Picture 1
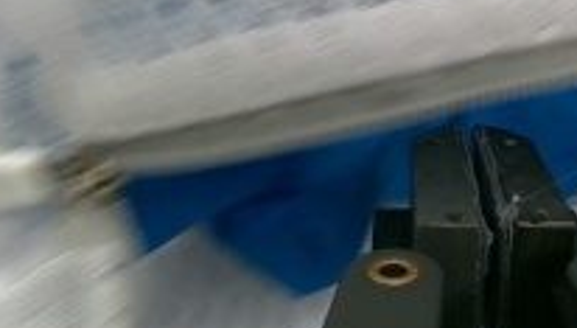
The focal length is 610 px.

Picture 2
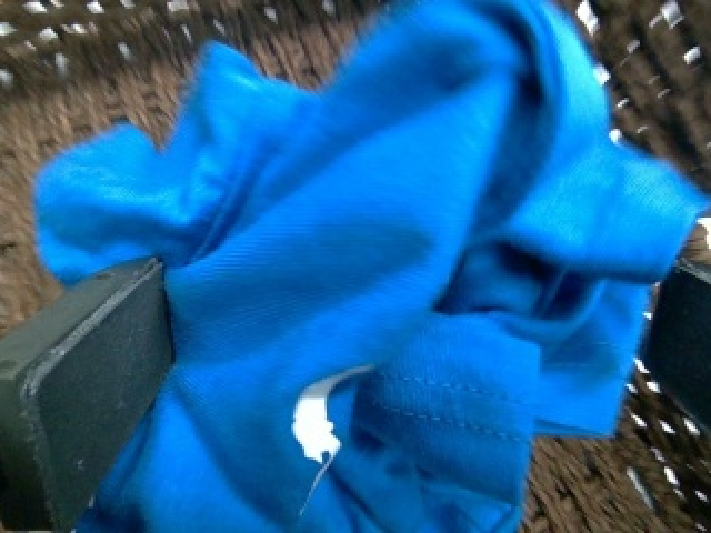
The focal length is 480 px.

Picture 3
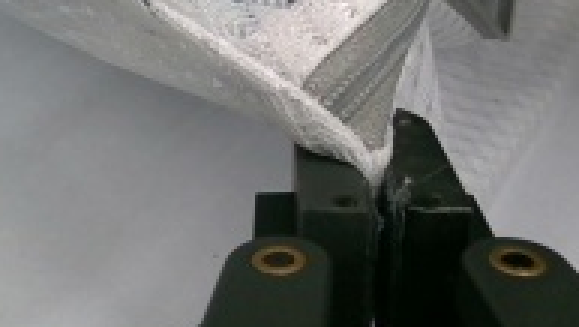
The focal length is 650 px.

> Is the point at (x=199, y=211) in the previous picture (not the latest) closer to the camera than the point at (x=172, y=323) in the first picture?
yes
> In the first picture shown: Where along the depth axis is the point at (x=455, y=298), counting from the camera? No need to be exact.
roughly 3 inches
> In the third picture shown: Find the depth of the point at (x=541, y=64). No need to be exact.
roughly 9 inches
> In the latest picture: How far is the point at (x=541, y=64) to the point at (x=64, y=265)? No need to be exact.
roughly 7 inches
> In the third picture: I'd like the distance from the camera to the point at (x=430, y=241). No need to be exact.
roughly 3 inches
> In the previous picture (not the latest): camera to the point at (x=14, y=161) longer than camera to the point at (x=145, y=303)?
yes
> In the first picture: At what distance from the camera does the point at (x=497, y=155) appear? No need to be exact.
roughly 4 inches
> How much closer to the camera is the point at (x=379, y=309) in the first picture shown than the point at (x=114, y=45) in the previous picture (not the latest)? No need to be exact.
4 inches
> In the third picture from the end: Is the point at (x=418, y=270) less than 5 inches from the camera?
yes
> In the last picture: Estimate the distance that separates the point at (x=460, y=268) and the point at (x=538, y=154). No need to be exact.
roughly 6 inches
